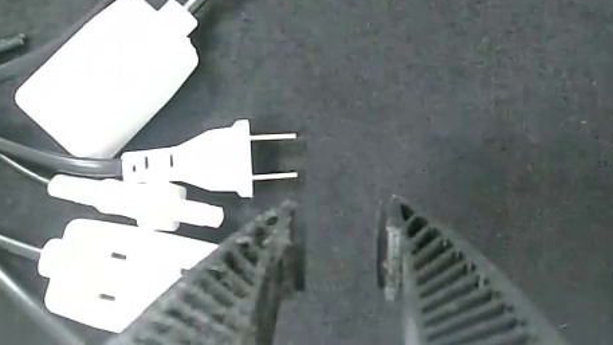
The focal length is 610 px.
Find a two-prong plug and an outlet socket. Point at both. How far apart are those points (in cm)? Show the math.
Two-prong plug: at (208, 159), depth ~ 18.3 cm
Outlet socket: at (109, 77), depth ~ 18.2 cm
Gap in the image plane ~ 3.8 cm
Depth gap = 18.3 - 18.2 = 0.1 cm
Straight-line distance = sqrt(gap in the image plane**2 + depth gap**2) = sqrt(3.8**2 + 0.1**2) = 3.8 cm
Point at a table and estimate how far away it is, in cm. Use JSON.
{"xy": [577, 31], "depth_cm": 20.9}
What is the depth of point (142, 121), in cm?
19.3
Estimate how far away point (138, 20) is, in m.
0.19
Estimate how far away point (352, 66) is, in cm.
20.4
